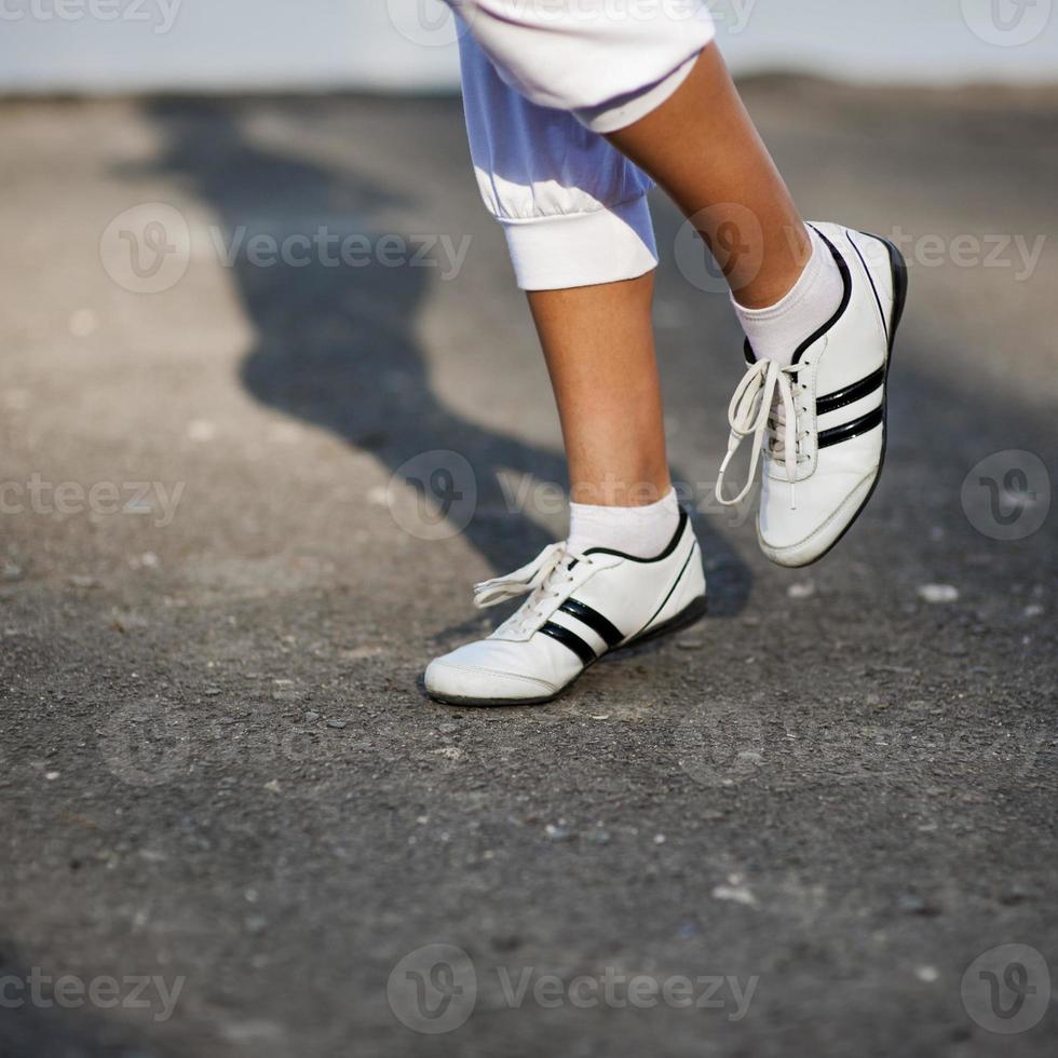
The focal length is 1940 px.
What gripper opening do I need for the white ankle sock at (796, 308)? Tell me briefly.
In reality, the white ankle sock at (796, 308) is 0.1 m wide.
How far does the white ankle sock at (796, 308) lie from the point of view of this shot? Tell me briefly.
In camera coordinates, the white ankle sock at (796, 308) has a depth of 1.4 m.
